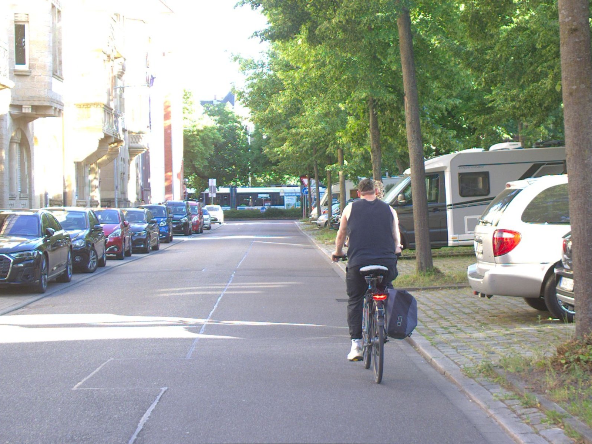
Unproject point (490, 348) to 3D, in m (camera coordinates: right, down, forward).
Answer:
(1.95, 1.26, 12.72)

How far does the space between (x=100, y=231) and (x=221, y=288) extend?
7610 millimetres

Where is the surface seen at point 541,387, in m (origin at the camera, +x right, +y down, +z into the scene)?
(1.86, 1.24, 9.62)

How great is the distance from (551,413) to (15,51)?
2977cm

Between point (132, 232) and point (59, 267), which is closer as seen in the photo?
point (59, 267)

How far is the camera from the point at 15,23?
36201 millimetres

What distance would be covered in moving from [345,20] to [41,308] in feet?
22.2

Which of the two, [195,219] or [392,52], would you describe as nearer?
[392,52]

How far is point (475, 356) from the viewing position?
40.3ft

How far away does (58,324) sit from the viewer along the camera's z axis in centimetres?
1628

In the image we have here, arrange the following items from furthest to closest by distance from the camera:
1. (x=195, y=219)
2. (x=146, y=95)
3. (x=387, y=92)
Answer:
(x=146, y=95) > (x=195, y=219) > (x=387, y=92)

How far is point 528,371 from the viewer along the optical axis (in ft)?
33.6

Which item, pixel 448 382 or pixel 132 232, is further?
pixel 132 232

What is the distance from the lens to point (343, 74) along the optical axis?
33.9m

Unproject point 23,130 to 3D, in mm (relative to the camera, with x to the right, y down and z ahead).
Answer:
(-8025, -2668, 37284)

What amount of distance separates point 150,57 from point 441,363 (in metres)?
57.6

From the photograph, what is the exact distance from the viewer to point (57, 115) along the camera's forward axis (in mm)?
44006

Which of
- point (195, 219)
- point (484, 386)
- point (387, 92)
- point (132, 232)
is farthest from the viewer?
point (195, 219)

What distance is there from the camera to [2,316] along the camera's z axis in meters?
17.9

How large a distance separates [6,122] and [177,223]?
15.8m

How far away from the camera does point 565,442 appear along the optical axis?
7816 mm

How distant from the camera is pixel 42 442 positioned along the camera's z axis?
7.80 metres

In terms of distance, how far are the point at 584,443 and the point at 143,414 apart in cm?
300
